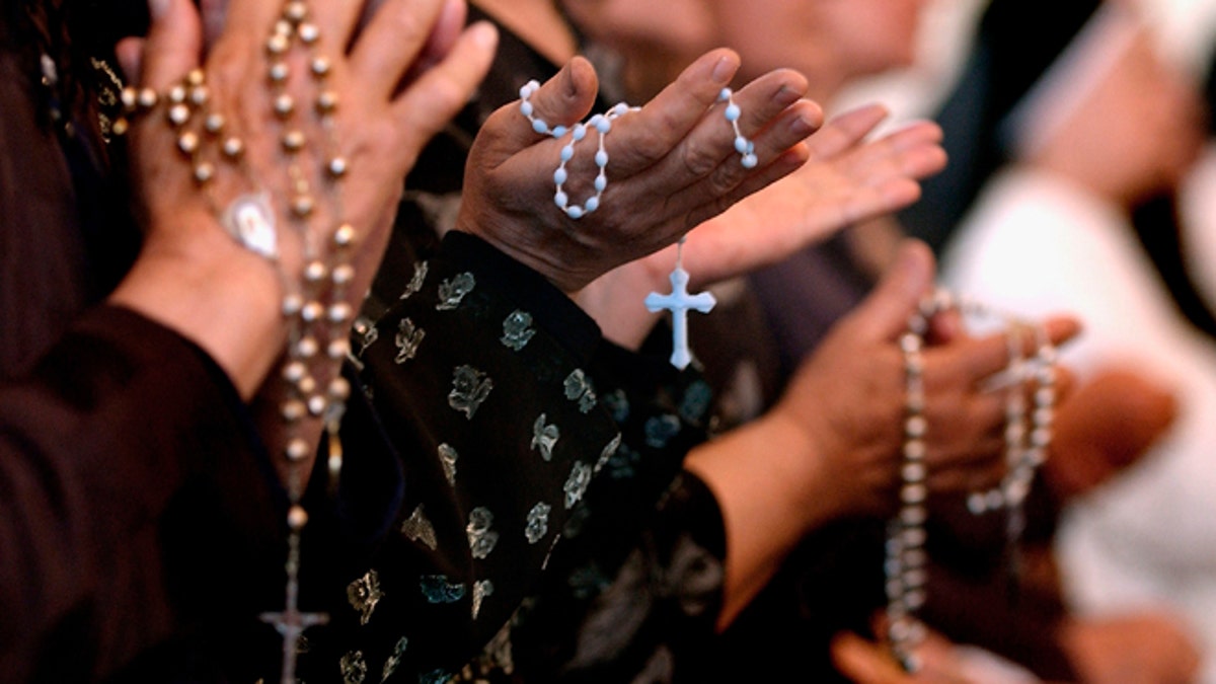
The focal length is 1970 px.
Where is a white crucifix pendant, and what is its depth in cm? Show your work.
Location: (680, 313)
Edges: (677, 260), (681, 369)
Size in the image = sqrt((681 - 677)**2 + (369 - 260)**2) = 109 px
Real size ~ 4.8 cm
Depth = focal length * real size / size in the image = 1970 * 4.8 / 109 = 86.8 cm
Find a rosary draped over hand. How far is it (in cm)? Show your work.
Location: (600, 185)
Edges: (534, 80), (689, 361)
Size in the image = sqrt((689 - 534)**2 + (361 - 80)**2) = 321 px
Real size ~ 12.8 cm
Depth = focal length * real size / size in the image = 1970 * 12.8 / 321 = 78.6 cm
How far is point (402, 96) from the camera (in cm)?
76.1
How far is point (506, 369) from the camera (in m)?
0.821
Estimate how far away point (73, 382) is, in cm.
68.2
